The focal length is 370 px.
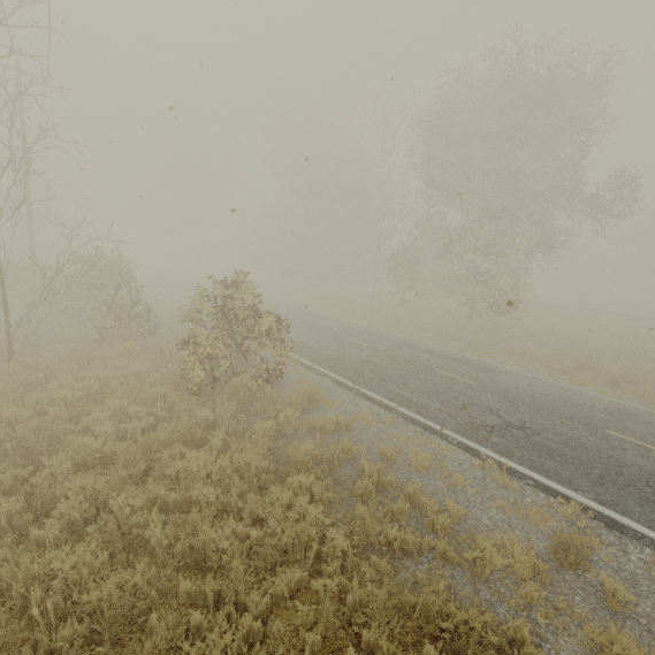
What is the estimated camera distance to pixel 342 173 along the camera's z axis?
107 ft

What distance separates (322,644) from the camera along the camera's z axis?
422 cm

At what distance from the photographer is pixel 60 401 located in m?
8.25

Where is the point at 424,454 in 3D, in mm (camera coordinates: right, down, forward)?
(1966, 2591, 7722)

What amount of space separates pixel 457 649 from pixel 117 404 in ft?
25.0

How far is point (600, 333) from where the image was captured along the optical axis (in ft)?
83.6

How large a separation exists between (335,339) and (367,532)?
37.2ft

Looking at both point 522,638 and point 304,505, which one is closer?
point 522,638

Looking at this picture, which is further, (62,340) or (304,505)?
(62,340)

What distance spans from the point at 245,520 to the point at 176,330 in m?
10.5

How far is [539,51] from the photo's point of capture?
21.5 m

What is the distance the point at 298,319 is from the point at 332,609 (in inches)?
654

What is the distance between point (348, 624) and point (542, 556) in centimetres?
313

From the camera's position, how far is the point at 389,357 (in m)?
14.4

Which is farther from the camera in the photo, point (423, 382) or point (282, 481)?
point (423, 382)

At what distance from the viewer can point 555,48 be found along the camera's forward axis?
68.2ft

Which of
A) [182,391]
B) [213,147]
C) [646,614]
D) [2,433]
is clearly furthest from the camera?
[213,147]

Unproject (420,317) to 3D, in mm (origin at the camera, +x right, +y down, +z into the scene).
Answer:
(6431, -748, 25940)

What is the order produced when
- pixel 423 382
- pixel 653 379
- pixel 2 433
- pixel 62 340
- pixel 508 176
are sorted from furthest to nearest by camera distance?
pixel 508 176
pixel 653 379
pixel 62 340
pixel 423 382
pixel 2 433

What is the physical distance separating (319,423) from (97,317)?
32.1 ft

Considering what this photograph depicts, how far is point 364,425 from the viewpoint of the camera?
9.17m

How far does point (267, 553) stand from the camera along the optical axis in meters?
5.07
